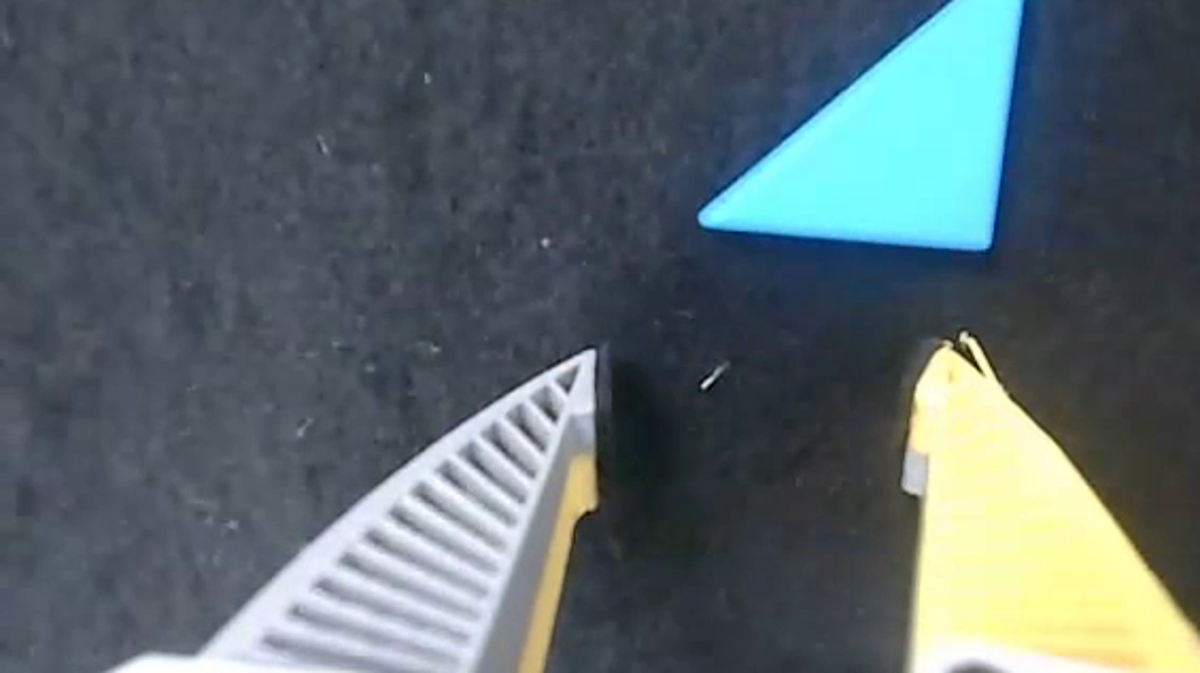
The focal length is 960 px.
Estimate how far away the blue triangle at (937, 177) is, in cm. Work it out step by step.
Real size ≈ 2.9 cm
Edges: (856, 80), (992, 243)
Apparent size = √((992 − 856)² + (243 − 80)²) = 212 px
Distance = focal length × real size / apparent size = 960 × 2.9 / 212 = 13.1 cm
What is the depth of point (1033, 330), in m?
0.136
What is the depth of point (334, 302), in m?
0.138
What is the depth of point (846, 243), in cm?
13.5
